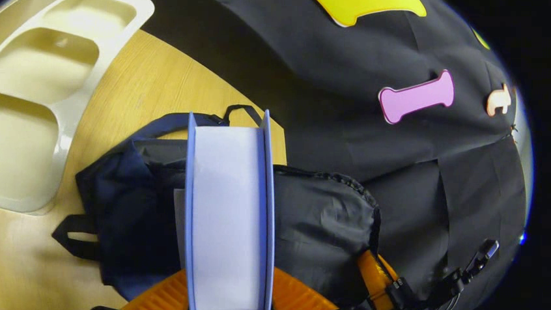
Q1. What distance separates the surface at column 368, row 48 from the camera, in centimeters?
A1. Roughly 38 cm

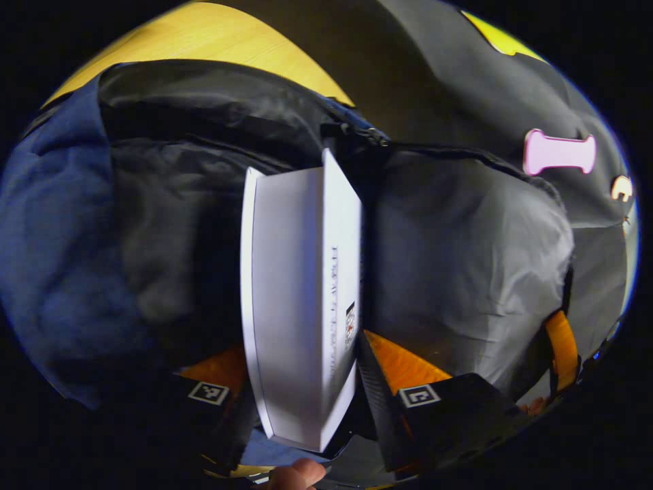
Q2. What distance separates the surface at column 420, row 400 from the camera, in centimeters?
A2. Roughly 5 cm

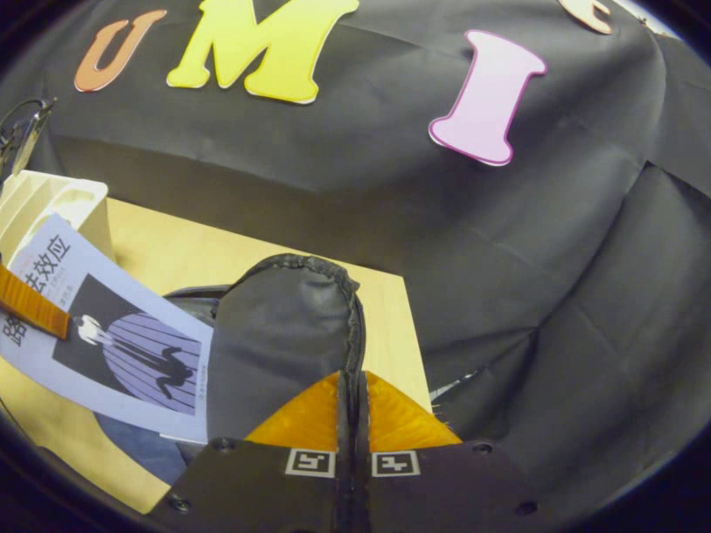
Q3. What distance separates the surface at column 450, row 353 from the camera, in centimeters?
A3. Roughly 84 cm

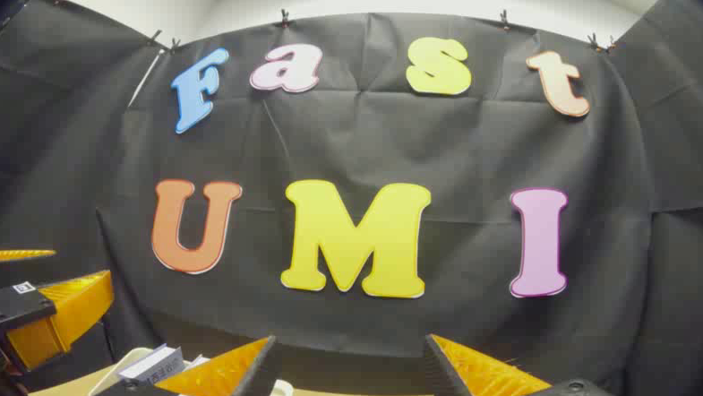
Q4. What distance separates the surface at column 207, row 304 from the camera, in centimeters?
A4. Roughly 67 cm

